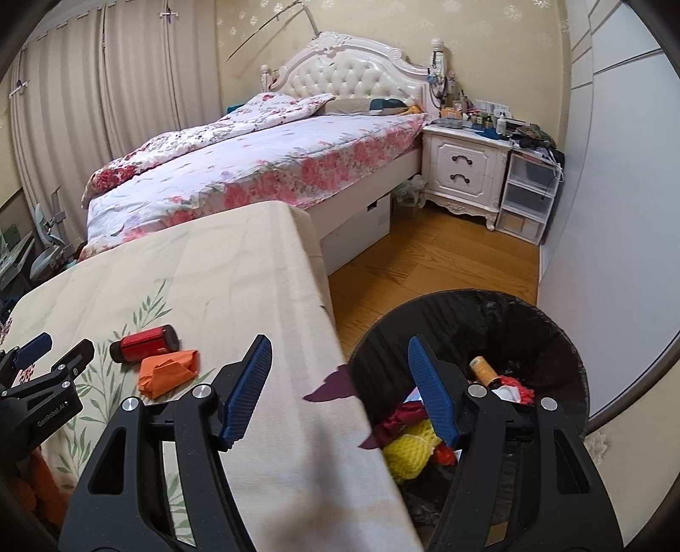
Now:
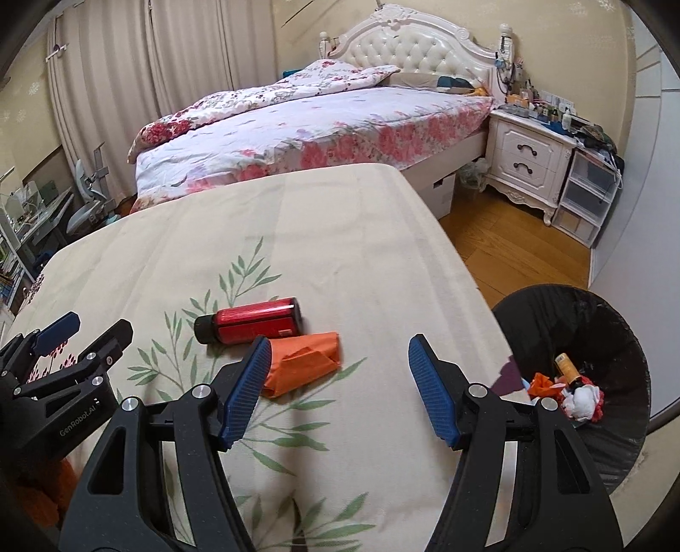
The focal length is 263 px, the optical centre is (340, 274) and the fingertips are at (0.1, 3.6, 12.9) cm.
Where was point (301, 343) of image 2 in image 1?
[168, 357]
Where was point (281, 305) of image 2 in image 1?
[158, 330]
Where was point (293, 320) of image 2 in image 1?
[165, 340]
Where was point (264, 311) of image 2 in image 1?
[148, 335]
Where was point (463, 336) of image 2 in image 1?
[294, 348]
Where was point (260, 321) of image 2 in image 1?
[145, 342]
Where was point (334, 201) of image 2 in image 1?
[222, 242]
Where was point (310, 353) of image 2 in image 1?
[171, 364]
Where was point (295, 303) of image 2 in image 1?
[168, 328]
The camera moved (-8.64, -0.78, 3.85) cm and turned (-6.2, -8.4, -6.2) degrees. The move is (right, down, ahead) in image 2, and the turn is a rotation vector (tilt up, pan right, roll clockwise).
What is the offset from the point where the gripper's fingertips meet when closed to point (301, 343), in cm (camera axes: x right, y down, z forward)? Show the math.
Match in image 1: (168, 357)
Lens distortion: too large to triangulate
Estimated depth ≈ 14.2 cm
Right of the camera ≈ -2.2 cm
Down from the camera ≈ 3.9 cm
Offset = (right, down, depth) - fingertips = (-2.2, 3.9, 14.2) - (0.1, 3.6, 12.9) = (-2.3, 0.3, 1.3) cm
Between the fingers? maybe
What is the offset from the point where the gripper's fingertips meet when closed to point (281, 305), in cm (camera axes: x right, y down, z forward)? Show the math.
Match in image 1: (158, 330)
Lens distortion: too large to triangulate
Estimated depth ≈ 15.1 cm
Right of the camera ≈ -3.5 cm
Down from the camera ≈ 1.9 cm
Offset = (right, down, depth) - fingertips = (-3.5, 1.9, 15.1) - (0.1, 3.6, 12.9) = (-3.6, -1.7, 2.2) cm
Between the fingers? no
